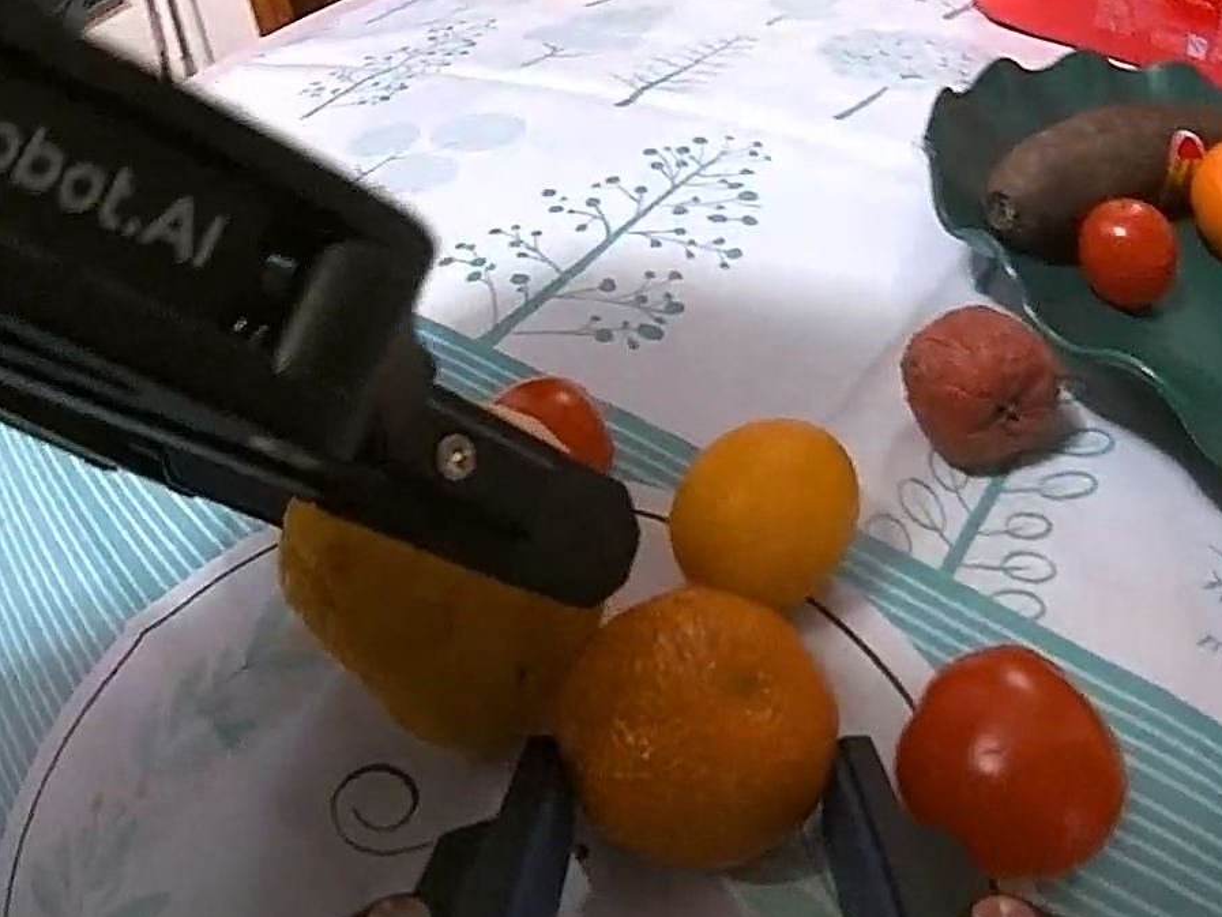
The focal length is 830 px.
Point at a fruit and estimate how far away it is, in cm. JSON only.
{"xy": [698, 720], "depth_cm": 10.2}
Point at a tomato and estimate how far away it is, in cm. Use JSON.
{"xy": [1008, 762], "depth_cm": 10.6}
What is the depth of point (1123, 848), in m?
0.119
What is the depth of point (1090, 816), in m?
0.103
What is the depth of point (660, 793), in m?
0.101
